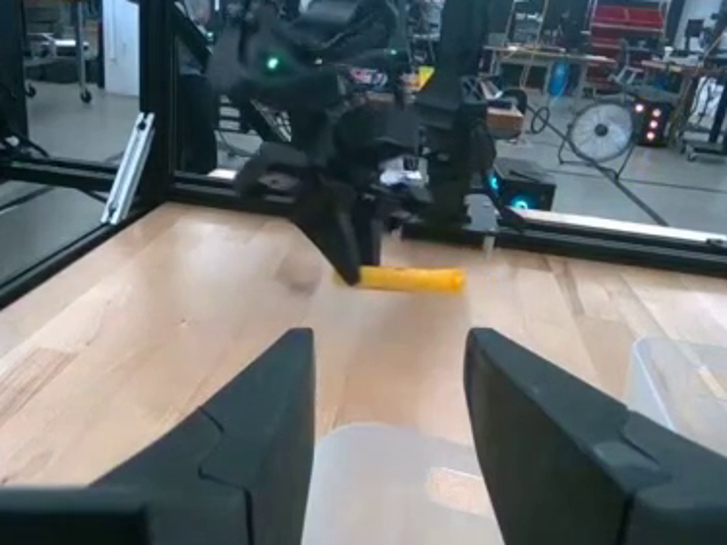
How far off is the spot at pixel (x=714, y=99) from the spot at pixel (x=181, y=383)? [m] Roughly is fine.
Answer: 4.54
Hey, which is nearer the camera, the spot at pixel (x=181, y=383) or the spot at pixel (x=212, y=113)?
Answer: spot at pixel (x=181, y=383)
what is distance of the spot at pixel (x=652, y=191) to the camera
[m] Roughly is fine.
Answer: 3.55
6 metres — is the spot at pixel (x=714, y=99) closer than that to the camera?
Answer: Yep.
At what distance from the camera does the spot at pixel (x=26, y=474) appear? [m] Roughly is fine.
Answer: 0.33
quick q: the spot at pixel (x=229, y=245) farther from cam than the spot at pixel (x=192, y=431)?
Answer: Yep.
